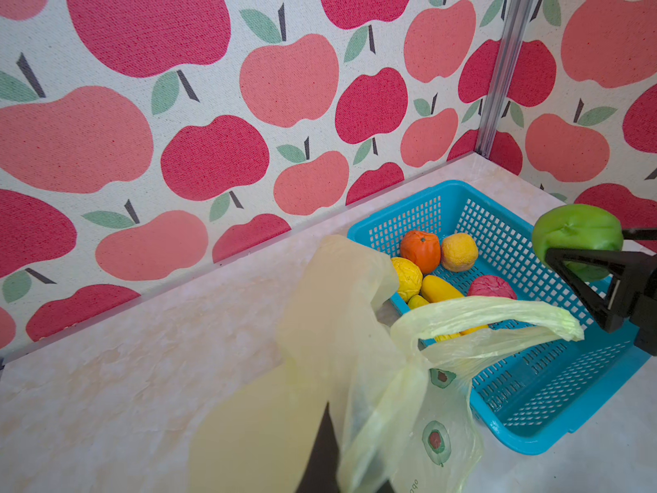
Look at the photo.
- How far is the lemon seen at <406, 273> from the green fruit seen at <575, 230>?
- 0.230 m
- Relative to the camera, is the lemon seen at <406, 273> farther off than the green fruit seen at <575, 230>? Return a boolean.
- true
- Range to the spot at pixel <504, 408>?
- 0.359 m
